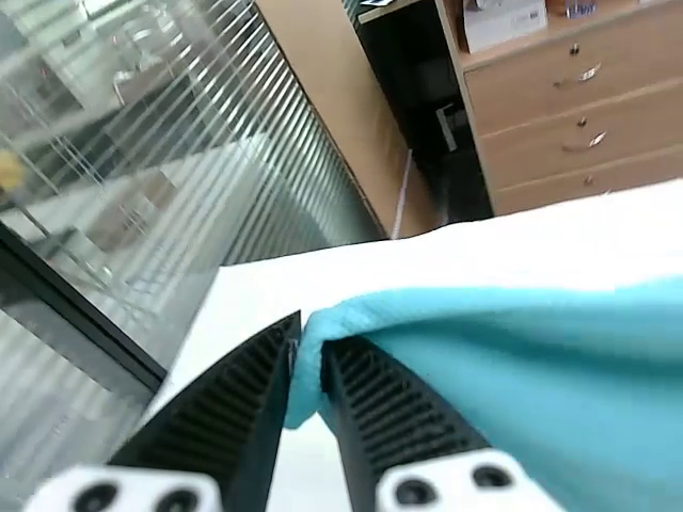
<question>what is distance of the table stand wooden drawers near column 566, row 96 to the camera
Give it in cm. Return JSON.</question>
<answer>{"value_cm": 122.8}</answer>
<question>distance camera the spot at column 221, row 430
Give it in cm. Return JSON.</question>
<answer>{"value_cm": 9.1}</answer>
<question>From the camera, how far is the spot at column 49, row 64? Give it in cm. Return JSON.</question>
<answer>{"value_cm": 66.5}</answer>
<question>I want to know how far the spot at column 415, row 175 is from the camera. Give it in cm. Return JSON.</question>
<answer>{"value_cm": 194.8}</answer>
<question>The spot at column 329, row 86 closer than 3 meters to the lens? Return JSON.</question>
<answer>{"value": true}</answer>
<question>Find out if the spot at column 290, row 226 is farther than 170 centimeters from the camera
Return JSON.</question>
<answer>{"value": false}</answer>
